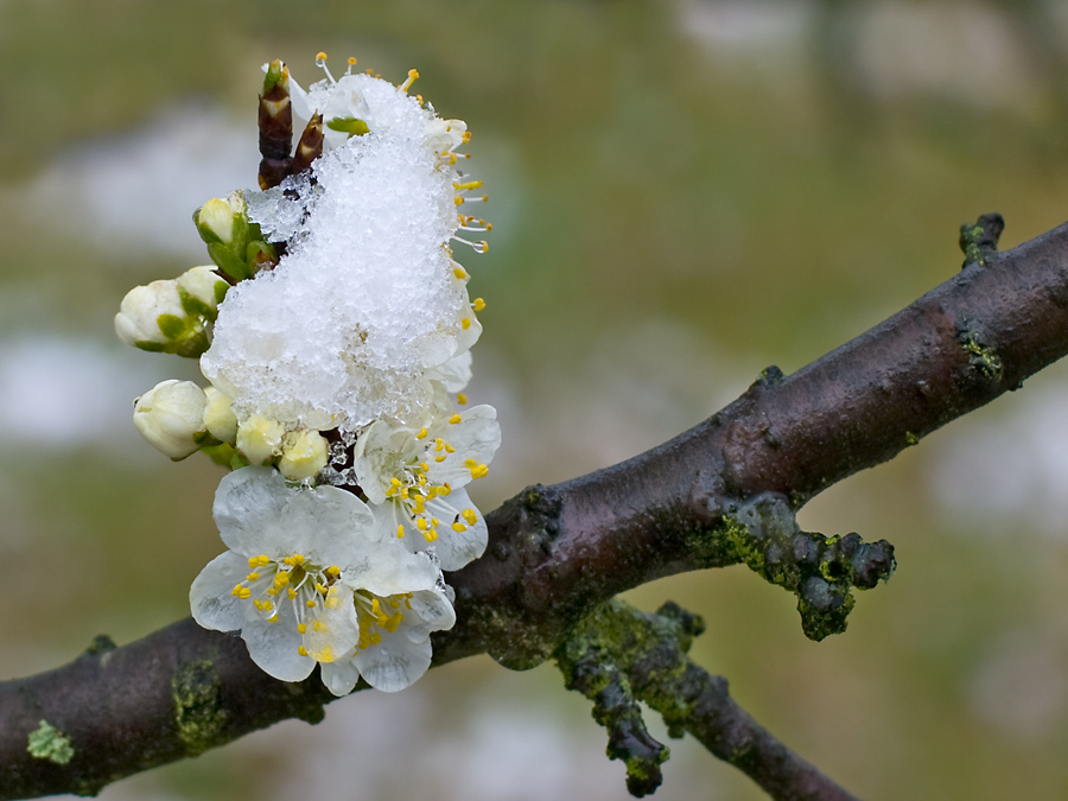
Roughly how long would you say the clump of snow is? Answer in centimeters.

3.7 centimetres

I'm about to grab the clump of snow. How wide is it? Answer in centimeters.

2.6 centimetres

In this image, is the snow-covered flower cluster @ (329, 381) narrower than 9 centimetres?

yes

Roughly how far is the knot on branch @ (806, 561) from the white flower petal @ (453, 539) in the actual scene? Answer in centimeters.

4.1 centimetres

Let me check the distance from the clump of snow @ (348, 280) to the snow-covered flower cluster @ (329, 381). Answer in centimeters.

1.1 centimetres

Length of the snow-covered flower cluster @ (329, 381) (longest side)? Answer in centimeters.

6.9 centimetres

